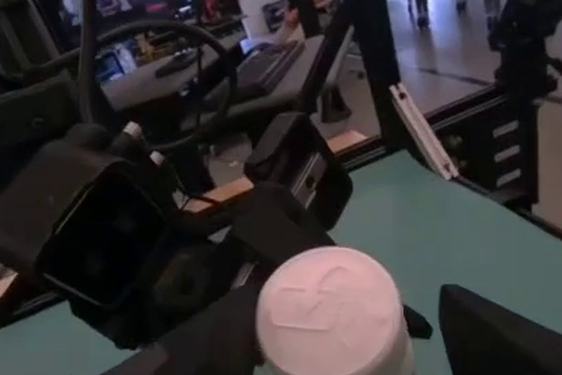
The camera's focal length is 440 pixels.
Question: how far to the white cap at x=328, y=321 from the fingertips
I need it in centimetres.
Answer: approximately 1.5 centimetres

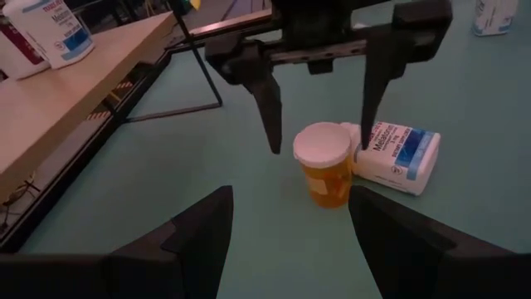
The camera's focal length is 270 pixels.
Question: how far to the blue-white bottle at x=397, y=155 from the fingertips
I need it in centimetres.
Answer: approximately 14.1 centimetres

